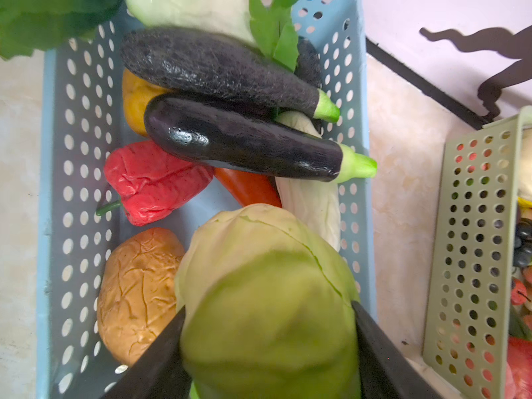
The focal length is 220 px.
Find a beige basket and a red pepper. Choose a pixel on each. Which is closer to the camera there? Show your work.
Beige basket: pixel (469, 288), depth ~ 23.6 cm
Red pepper: pixel (155, 180), depth ~ 15.8 cm
Comparison: 15.8 < 23.6
Answer: red pepper
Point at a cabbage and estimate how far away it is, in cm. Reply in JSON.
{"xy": [266, 286], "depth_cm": 7.2}
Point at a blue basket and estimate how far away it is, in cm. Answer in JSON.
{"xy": [86, 129], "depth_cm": 15.3}
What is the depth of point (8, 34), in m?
0.106
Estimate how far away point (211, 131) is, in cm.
13.8
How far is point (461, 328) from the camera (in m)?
0.237
